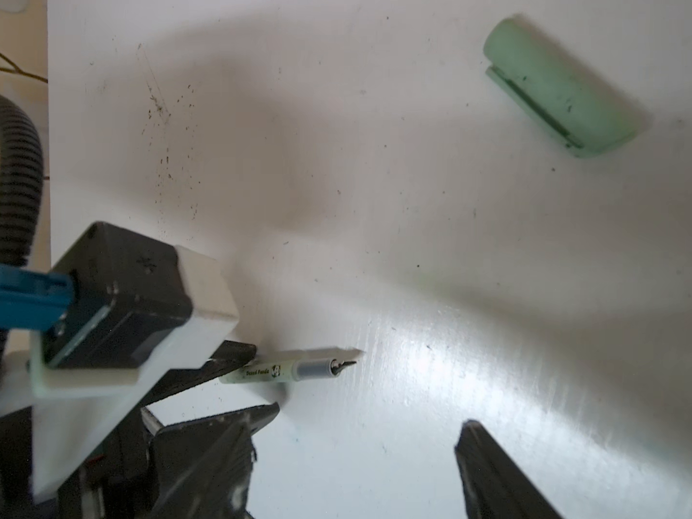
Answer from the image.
Estimate the distance between the camera and the green cap at x=563, y=88. Answer in mm.
103 mm from the camera.

Please report the distance between the lens and the surface at x=318, y=37. Answer in mm.
175 mm or so.

Does the camera see the surface at x=101, y=349 at a greater distance than the surface at x=51, y=441? Answer yes or no.
no

In the actual world, the surface at x=4, y=94 is how far from the green cap at x=563, y=88 in mm?
approx 708 mm

How much farther away does the surface at x=4, y=94 sit than the surface at x=506, y=276 in mm?
About 362 mm.

Of the surface at x=622, y=425 and the surface at x=249, y=142, is the latter farther from the camera? Answer yes or no.
yes

dist the surface at x=51, y=441 to the surface at x=101, y=349 in mm?
Straight line: 65 mm.

